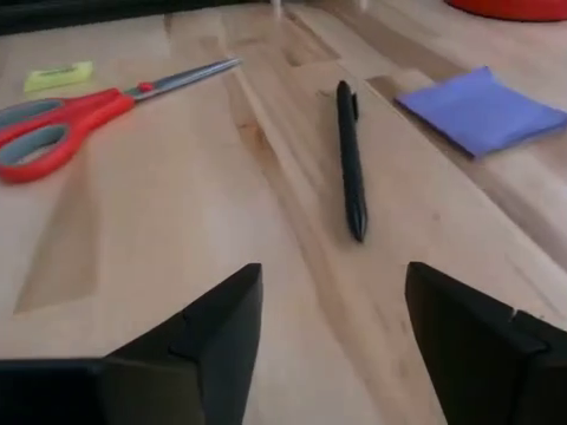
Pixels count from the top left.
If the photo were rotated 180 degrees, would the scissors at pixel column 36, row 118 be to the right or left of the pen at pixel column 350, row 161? right
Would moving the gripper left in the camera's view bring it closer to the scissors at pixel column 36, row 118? yes
